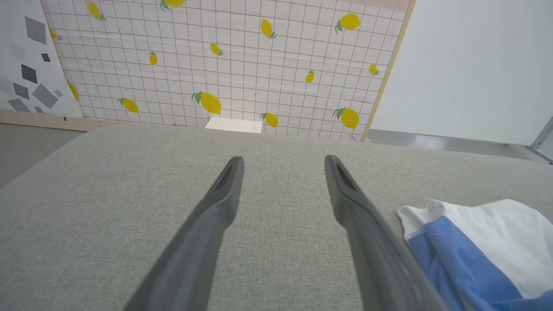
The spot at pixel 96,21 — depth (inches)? 28.3in
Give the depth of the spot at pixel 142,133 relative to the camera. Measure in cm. 38.1cm
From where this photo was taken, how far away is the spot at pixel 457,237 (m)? 0.187m
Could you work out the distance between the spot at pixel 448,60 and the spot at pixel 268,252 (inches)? 47.8in
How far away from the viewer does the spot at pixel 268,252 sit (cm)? 20.4cm
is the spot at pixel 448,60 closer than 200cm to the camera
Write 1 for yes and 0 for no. 1
